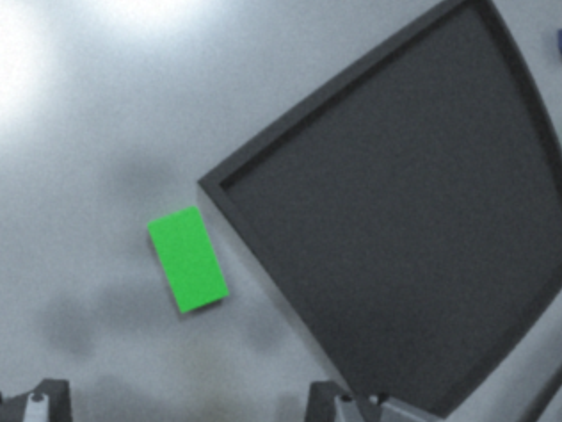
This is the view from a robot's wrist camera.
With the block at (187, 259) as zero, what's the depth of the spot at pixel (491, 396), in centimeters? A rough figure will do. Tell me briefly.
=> Just about 8 centimetres.
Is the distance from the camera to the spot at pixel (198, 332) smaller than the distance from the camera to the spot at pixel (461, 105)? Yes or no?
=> yes
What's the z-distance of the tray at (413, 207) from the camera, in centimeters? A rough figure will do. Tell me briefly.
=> About 20 centimetres from the camera.
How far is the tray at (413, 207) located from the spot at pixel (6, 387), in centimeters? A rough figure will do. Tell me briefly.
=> approx 21 centimetres
